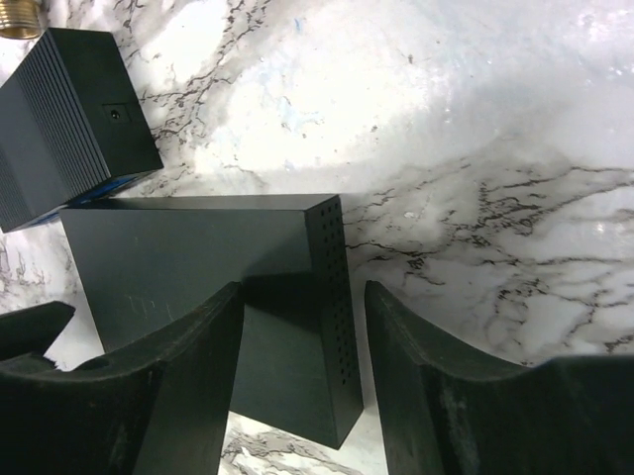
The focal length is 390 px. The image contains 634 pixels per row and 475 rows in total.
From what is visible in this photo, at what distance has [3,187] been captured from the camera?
0.228 metres

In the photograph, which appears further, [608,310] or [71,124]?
[71,124]

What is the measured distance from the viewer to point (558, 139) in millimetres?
106

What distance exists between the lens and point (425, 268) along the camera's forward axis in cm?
13.8

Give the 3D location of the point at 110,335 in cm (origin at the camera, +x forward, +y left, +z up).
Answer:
(21.9, 11.9, -5.5)

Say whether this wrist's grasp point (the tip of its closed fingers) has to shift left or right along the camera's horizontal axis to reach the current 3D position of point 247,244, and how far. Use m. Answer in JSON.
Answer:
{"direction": "left", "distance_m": 0.021}

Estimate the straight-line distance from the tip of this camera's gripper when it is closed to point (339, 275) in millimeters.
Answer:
15

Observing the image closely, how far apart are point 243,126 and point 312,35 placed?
0.046 metres

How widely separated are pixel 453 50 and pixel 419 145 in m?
0.029

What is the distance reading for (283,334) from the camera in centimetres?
14.8

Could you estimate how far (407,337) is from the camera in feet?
0.290

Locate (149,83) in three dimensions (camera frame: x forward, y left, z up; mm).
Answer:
(178, 79, 72)

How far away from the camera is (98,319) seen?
0.722 feet

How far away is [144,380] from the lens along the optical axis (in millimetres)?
64

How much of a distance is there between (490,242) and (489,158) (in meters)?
0.027

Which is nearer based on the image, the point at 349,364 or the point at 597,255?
the point at 597,255

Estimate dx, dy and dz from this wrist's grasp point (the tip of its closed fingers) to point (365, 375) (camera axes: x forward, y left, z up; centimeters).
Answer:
(1.8, -2.6, -3.9)

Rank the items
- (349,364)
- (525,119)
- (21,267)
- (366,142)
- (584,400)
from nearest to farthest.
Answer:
1. (584,400)
2. (525,119)
3. (366,142)
4. (349,364)
5. (21,267)

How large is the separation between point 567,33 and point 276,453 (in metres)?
0.229

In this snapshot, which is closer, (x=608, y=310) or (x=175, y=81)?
(x=608, y=310)

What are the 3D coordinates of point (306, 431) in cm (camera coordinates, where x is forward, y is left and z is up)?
(16.0, 0.5, -7.9)

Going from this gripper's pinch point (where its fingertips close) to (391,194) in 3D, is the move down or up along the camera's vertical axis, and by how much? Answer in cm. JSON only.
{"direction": "up", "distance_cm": 3.5}

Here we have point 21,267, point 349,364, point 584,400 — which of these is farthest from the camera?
point 21,267

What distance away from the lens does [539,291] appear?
0.398ft

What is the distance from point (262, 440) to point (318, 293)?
134mm

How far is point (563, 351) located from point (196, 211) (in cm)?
13.7

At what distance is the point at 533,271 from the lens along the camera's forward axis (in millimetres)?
120
